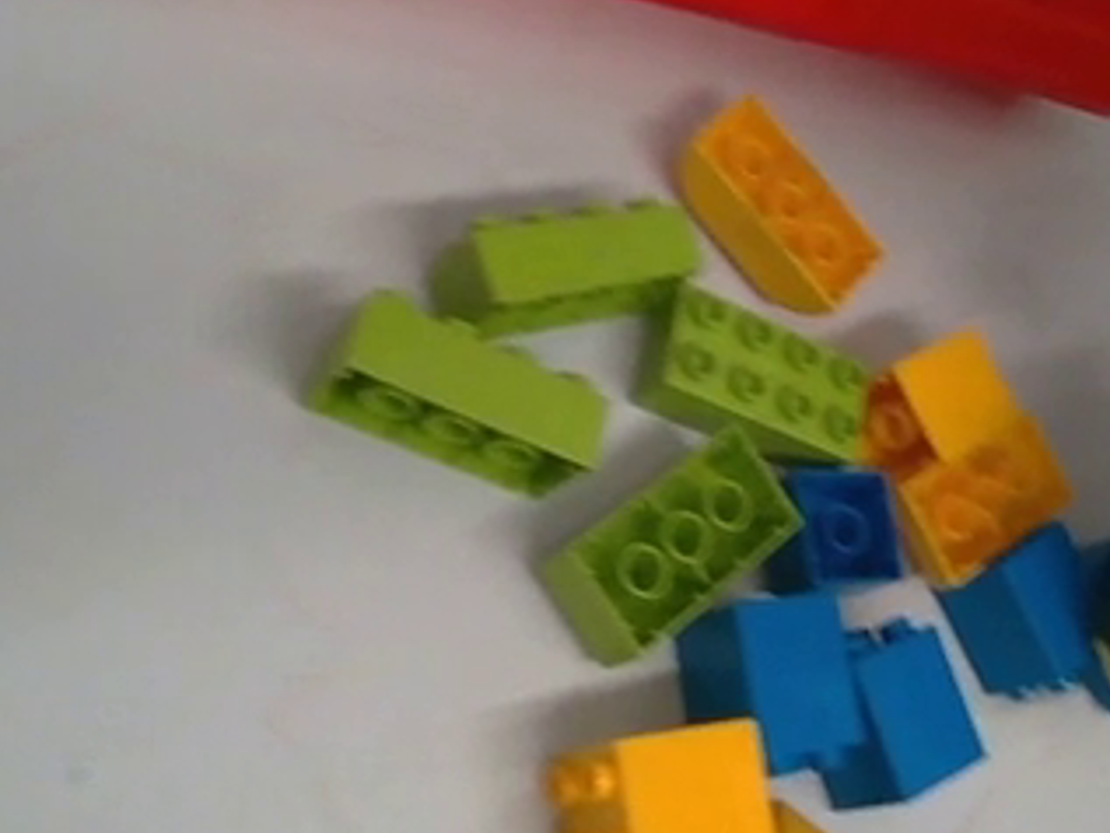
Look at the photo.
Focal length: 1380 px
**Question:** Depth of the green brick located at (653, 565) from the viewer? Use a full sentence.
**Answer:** Seen from the camera, the green brick located at (653, 565) lies at a depth of 34.1 centimeters.

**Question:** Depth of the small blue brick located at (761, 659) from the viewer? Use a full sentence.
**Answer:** Seen from the camera, the small blue brick located at (761, 659) lies at a depth of 33.3 centimeters.

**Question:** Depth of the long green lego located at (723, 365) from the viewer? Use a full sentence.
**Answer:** Seen from the camera, the long green lego located at (723, 365) lies at a depth of 36.7 centimeters.

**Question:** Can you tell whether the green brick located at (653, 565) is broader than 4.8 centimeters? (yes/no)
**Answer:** No.

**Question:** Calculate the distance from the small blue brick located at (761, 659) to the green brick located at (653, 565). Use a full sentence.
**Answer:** The 3D distance between the small blue brick located at (761, 659) and the green brick located at (653, 565) comes to 3.5 centimeters.

